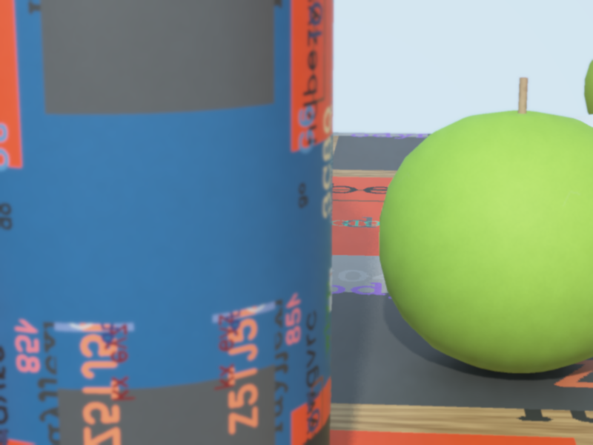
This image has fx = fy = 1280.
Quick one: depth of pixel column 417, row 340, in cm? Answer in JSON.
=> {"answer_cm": 40.5}
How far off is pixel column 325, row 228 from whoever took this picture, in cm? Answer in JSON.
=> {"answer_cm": 22.5}
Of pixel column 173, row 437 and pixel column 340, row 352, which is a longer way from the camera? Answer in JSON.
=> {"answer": "pixel column 340, row 352"}
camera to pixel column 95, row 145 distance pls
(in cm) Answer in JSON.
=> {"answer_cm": 19.4}
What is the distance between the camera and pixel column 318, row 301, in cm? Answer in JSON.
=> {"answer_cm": 22.5}
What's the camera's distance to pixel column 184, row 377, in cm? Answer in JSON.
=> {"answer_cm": 20.6}
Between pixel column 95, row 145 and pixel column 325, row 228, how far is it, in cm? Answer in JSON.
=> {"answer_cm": 4.9}
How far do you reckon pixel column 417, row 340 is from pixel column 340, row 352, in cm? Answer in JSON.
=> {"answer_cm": 2.8}
